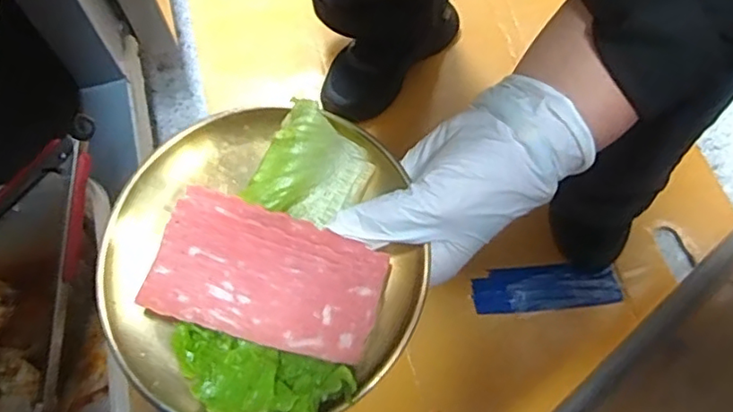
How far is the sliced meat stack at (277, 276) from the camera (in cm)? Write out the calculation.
Opposite edges: (160, 244), (378, 309)
Actual span ≈ 11.1 cm
Apparent span = √((378 - 160)² + (309 - 244)²) = 227 px
Focal length ≈ 600 px
Distance from the camera = focal length · actual span / apparent span = 600 · 11.1 / 227 = 29.3 cm
